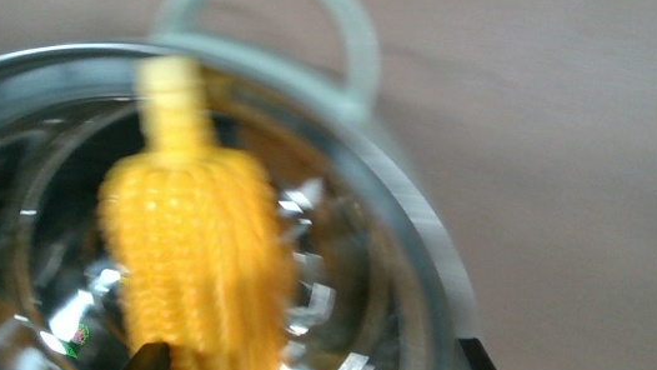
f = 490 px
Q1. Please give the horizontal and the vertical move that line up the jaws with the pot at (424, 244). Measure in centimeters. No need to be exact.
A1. right: 4 cm; up: 3 cm

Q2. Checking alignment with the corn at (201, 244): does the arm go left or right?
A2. left

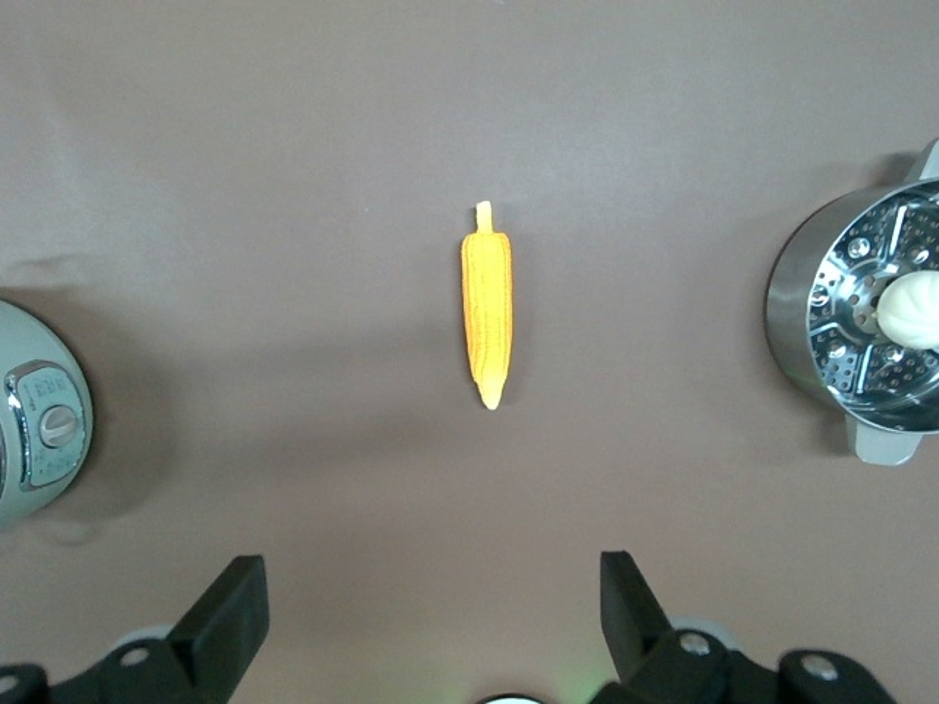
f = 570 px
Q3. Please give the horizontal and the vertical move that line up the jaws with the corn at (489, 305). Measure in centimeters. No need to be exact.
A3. right: 3 cm; up: 6 cm

